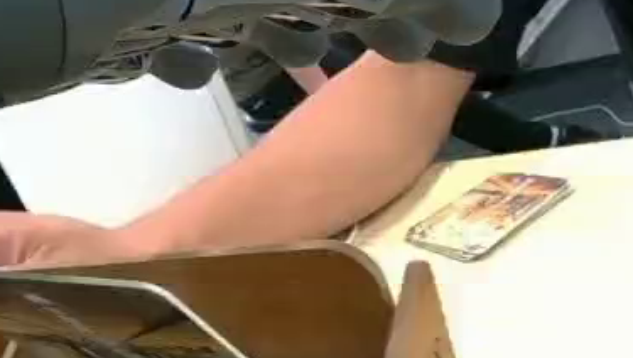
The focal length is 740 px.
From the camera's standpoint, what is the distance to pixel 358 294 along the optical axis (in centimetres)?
14.5

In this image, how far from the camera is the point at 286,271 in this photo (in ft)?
0.490

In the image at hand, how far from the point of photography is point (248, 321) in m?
0.163

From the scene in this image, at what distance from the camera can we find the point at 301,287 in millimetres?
150

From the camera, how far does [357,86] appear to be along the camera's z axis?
0.477m

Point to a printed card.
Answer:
(97, 333)

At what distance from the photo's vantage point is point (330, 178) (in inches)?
17.43
